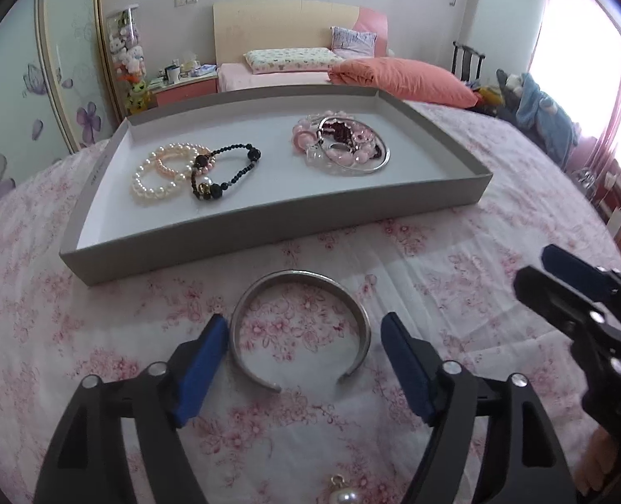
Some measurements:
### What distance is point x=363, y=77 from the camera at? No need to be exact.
~39 inches

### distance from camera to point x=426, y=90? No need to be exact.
~37 inches

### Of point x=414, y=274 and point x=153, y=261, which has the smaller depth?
point x=153, y=261

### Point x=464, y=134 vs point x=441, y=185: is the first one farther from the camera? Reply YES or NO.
YES

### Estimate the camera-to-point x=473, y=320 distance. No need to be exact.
~5 inches

